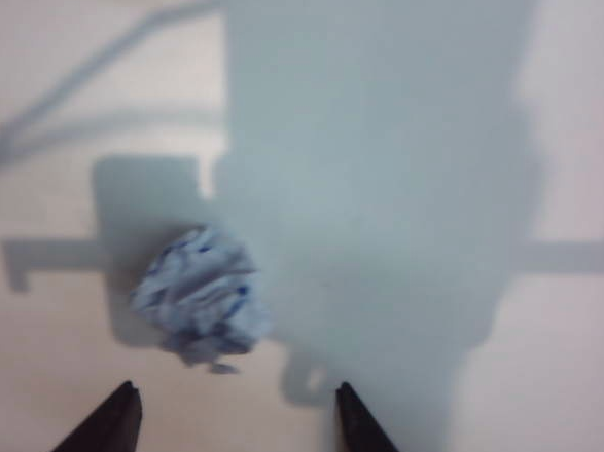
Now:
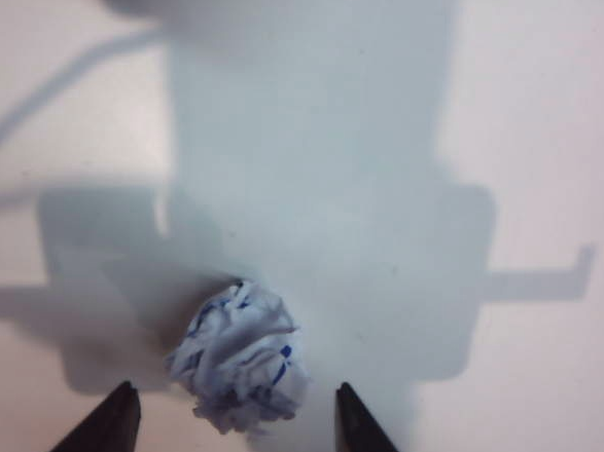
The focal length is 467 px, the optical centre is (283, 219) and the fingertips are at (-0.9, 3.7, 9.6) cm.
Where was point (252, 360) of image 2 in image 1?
[209, 297]
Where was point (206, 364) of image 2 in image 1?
[168, 301]
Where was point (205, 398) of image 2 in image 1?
[169, 332]
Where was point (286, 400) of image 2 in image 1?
[241, 334]
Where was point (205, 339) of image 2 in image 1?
[165, 278]
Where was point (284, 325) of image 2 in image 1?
[243, 267]
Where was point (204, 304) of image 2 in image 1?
[165, 246]
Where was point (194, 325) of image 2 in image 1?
[155, 265]
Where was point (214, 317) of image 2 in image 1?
[173, 258]
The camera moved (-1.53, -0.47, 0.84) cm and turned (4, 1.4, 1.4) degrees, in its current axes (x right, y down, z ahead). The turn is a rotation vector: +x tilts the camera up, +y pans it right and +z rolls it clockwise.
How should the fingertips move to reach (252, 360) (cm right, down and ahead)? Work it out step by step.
In image 1: (209, 297)
Lens distortion: small
With the camera's turn undone = (209, 297) rotated by (-4, -1.4, -1.4) degrees = (198, 333)
Parallax in x = 198 − 252 = -54 px
Pixels from centre = 198 − 283 = -85 px
Depth = (focal length × move right − pixels from centre × move ahead) ÷ parallax = (467 × (-1.53) − (-85) × 0.84) ÷ (-54) = (-714.51 − (-71.4)) ÷ (-54) = -643.11 ÷ (-54) = 11.9 cm
Right of the camera = (x − centre x) × depth ÷ focal length = (252 − 283) × 11.9 ÷ 467 = -0.8 cm
Down from the camera = (y − centre y) × depth ÷ focal length = (360 − 219) × 11.9 ÷ 467 = 3.6 cm
From the fingertips = (right, down, depth) − fingertips = (-0.8, 3.6, 11.9) − (-0.9, 3.7, 9.6) = (0.1, -0.1, 2.3) cm
Between the fingers? no
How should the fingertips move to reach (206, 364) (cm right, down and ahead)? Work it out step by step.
In image 1: (168, 301)
Lens distortion: small
With the camera's turn undone = (168, 301) rotated by (-4, -1.4, -1.4) degrees = (156, 339)
Parallax in x = 156 − 206 = -50 px
Pixels from centre = 156 − 283 = -127 px
Depth = (focal length × move right − pixels from centre × move ahead) ÷ parallax = (467 × (-1.53) − (-127) × 0.84) ÷ (-50) = (-714.51 − (-106.68)) ÷ (-50) = -607.83 ÷ (-50) = 12.2 cm
Right of the camera = (x − centre x) × depth ÷ focal length = (206 − 283) × 12.2 ÷ 467 = -2.0 cm
Down from the camera = (y − centre y) × depth ÷ focal length = (364 − 219) × 12.2 ÷ 467 = 3.8 cm
From the fingertips = (right, down, depth) − fingertips = (-2.0, 3.8, 12.2) − (-0.9, 3.7, 9.6) = (-1.1, 0.1, 2.6) cm
Between the fingers? no
